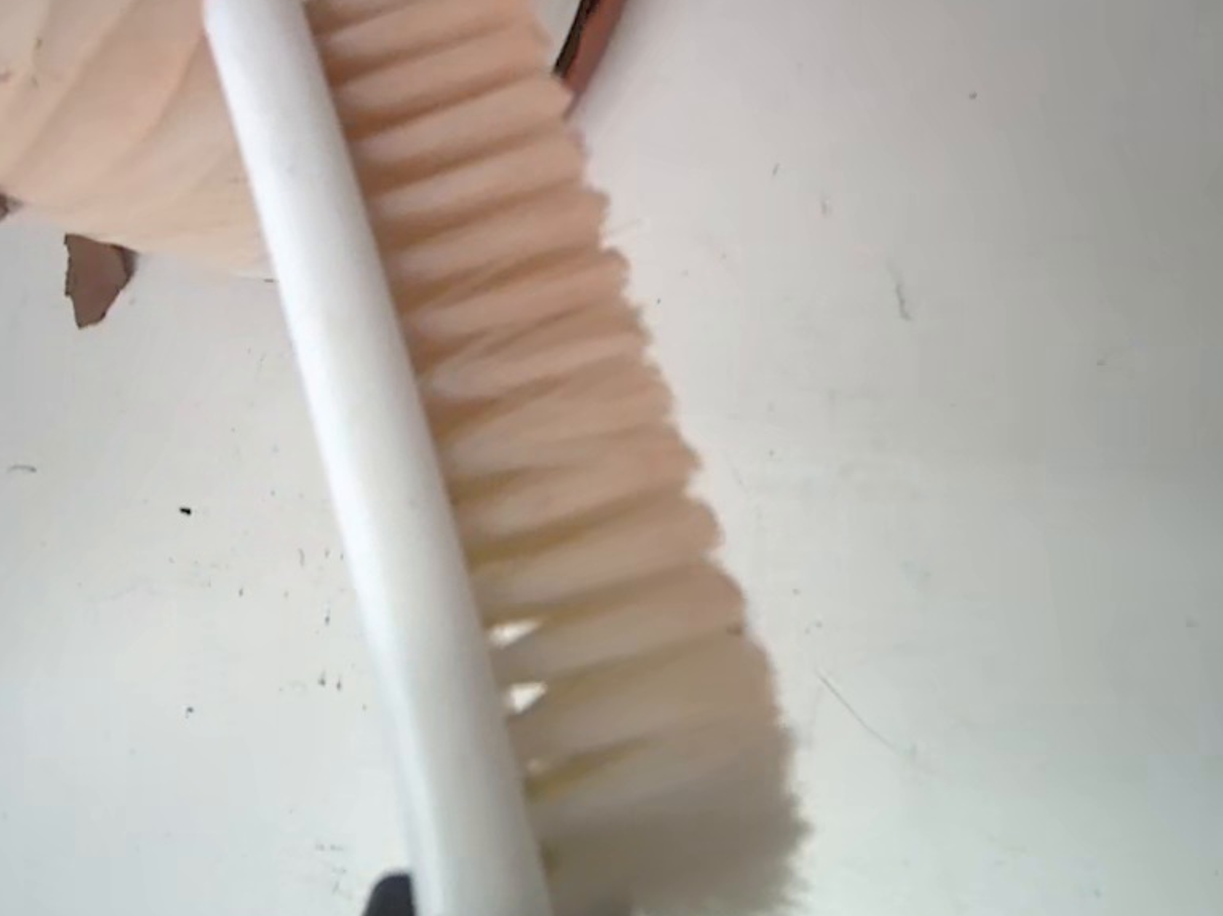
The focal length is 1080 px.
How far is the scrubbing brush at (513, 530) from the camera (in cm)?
9.3
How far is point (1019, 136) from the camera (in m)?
0.254
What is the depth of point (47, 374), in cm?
41.7
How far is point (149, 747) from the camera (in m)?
0.363
